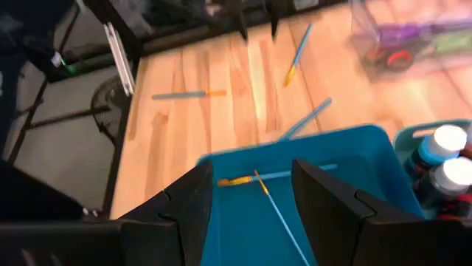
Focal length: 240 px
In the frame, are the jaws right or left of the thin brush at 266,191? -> Left
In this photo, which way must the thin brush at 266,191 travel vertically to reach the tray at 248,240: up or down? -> Down
